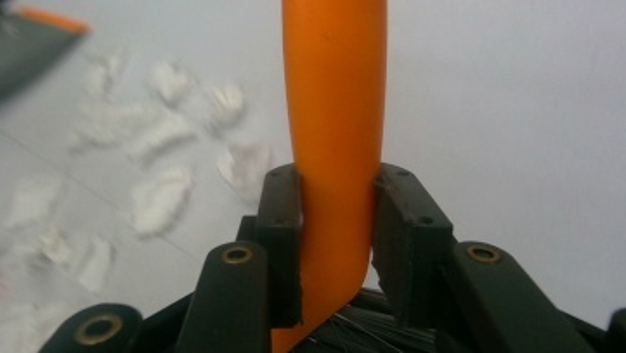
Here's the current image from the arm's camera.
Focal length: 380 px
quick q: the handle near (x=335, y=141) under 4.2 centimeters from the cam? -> No
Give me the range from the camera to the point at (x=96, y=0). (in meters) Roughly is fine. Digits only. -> 0.42
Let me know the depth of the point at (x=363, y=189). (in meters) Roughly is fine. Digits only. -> 0.10
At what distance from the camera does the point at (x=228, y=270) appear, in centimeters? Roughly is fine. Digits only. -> 7
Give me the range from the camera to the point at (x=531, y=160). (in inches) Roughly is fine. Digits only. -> 7
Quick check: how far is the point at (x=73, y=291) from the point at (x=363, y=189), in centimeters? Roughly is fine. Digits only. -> 23
